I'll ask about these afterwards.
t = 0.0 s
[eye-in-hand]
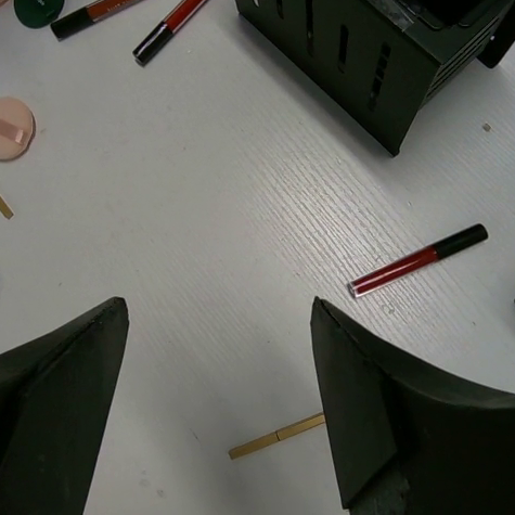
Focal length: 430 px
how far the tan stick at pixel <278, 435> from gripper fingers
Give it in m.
0.208

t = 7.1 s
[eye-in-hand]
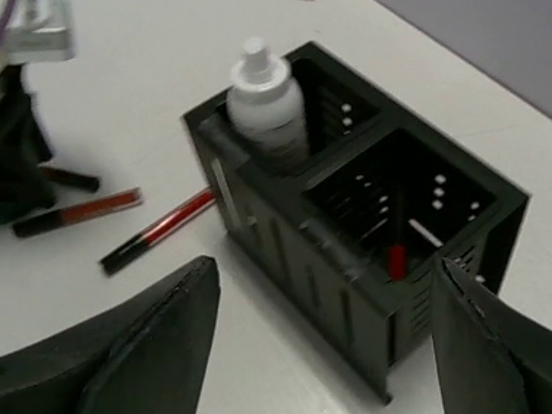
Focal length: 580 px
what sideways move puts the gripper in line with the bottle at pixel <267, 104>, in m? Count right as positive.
-0.041

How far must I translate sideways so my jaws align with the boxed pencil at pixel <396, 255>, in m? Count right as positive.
+0.040

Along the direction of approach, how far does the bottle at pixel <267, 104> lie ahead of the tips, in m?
0.172

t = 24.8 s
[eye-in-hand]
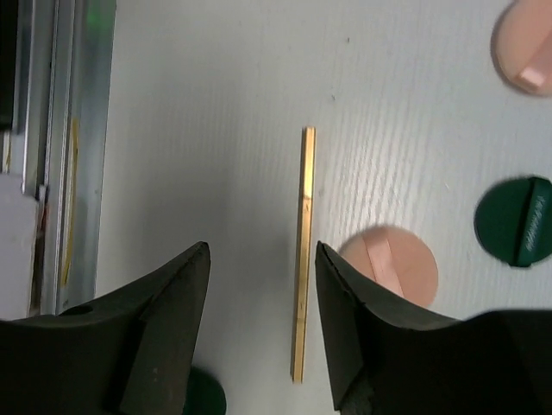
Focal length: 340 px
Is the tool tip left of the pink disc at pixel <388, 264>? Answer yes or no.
yes

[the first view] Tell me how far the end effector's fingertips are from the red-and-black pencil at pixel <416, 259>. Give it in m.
0.213

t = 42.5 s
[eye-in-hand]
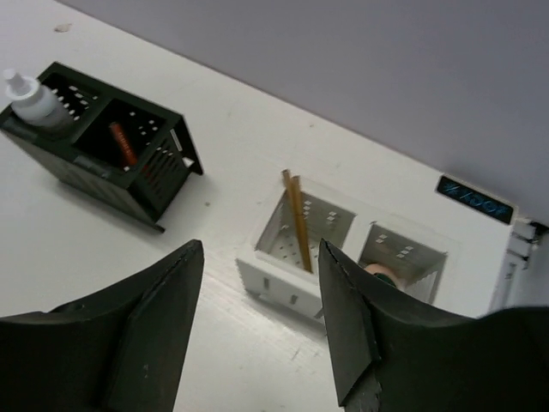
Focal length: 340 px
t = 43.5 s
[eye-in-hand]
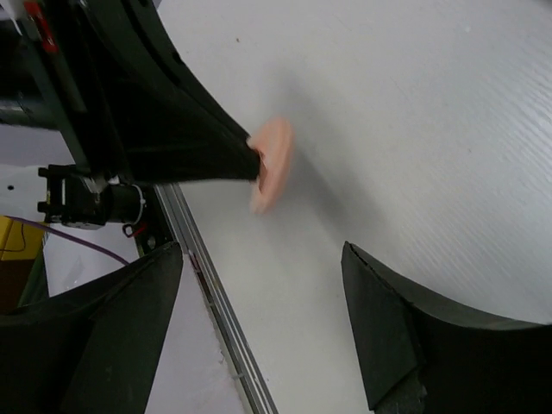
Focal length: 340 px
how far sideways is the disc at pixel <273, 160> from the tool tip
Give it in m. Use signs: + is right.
+0.005

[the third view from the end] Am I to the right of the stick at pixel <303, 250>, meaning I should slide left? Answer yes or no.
no

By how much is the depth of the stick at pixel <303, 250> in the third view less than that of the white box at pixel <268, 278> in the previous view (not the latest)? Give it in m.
0.116

